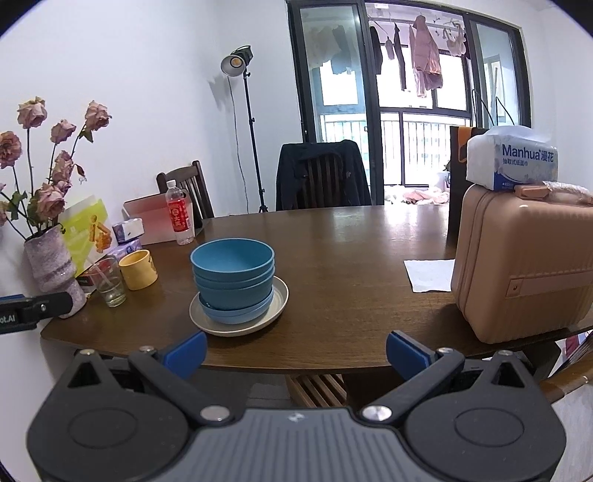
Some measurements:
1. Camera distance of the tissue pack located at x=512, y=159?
It's roughly 263 millimeters from the lens.
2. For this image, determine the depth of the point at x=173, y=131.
Looks like 1272 millimeters.
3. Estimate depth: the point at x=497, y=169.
275 millimeters or so.
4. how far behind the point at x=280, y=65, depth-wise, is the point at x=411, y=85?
By about 1125 millimeters.
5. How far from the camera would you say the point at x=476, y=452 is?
38 millimeters.
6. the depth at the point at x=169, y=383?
It's roughly 69 millimeters from the lens.
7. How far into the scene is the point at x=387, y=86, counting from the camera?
About 3108 millimeters.
